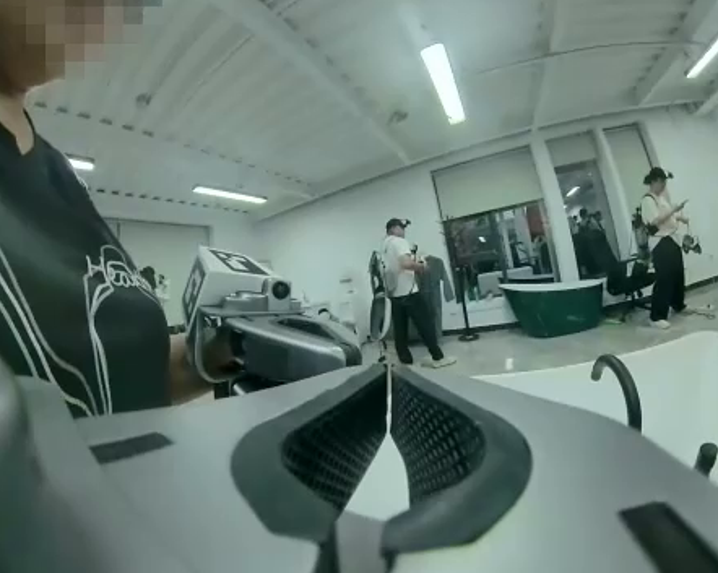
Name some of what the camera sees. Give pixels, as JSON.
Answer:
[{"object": "spout", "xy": [631, 396]}]

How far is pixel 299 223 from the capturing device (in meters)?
4.435

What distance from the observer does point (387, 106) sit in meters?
2.065

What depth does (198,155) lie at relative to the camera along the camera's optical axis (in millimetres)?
2374

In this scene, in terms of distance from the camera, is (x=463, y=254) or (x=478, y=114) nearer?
(x=478, y=114)

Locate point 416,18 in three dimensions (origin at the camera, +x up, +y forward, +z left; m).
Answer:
(1.818, 1.046, -0.330)

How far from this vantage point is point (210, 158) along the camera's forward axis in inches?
98.06

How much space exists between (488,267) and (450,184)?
4.327ft

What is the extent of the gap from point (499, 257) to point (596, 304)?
4.551 feet

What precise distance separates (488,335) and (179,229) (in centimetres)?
522.8

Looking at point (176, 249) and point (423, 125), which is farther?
point (176, 249)

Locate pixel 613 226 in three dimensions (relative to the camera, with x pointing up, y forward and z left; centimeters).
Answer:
(66.7, 216.7, -335.7)

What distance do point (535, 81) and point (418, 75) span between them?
52.08 inches

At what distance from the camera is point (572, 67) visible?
125.0 cm

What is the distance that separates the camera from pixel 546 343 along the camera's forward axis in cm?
213.0

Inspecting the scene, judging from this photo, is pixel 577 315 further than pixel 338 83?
Yes

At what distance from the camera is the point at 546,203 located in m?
2.534

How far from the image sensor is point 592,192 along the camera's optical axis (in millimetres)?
2245
